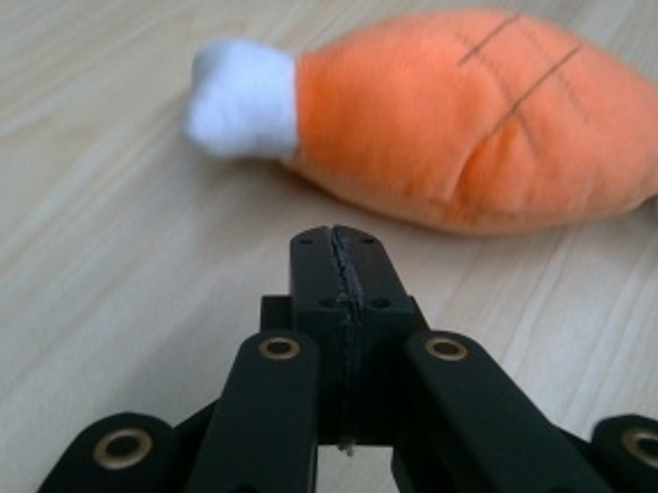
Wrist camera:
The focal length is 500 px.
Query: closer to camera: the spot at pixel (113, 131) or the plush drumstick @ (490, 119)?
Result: The plush drumstick @ (490, 119) sits closer.
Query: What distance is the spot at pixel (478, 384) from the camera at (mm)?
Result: Approximately 67 mm.
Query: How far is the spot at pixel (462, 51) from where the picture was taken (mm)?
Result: Close to 142 mm.
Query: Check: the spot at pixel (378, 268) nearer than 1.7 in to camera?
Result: no
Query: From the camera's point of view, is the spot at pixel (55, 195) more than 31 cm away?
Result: no
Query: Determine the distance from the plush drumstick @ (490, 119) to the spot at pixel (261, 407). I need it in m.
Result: Looks like 0.110 m.
